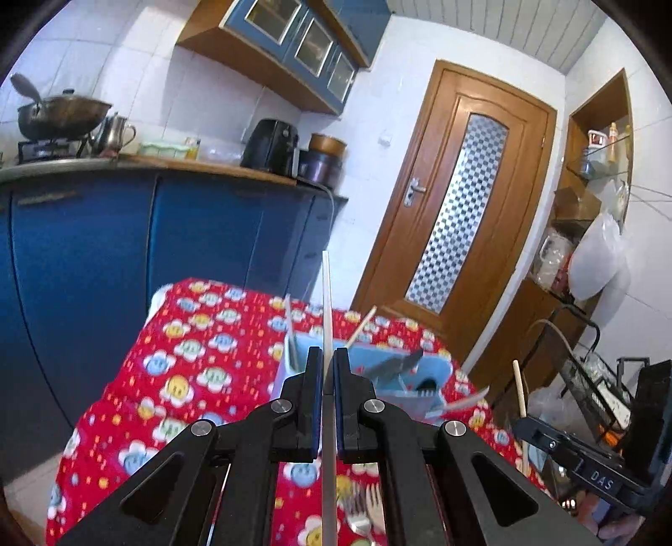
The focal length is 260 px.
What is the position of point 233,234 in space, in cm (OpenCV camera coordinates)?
(-33.6, -18.3, 84.6)

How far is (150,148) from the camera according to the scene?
2.328 feet

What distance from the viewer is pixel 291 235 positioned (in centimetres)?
121.7

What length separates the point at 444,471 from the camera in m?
0.055

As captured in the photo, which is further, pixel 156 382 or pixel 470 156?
pixel 470 156

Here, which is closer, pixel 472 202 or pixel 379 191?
pixel 472 202

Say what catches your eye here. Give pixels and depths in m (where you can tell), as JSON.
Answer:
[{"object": "wire rack", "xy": [588, 378]}, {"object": "wooden door", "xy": [458, 219], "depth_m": 1.366}, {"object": "pale chopstick", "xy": [326, 303]}]

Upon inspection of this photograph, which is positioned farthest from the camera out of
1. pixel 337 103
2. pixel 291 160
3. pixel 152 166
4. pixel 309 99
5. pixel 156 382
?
pixel 337 103

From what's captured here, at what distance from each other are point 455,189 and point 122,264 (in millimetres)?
1595

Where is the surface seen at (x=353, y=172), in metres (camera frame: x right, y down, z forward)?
(0.146, -0.729, 1.531)

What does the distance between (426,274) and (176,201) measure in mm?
1385

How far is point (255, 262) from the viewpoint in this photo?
3.433 ft

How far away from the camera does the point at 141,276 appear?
557mm

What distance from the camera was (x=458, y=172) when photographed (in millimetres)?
1297

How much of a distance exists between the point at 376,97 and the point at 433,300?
1.374m

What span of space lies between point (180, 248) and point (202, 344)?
0.459 metres

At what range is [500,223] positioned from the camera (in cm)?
126.0

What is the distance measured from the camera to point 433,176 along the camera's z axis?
1.354 metres
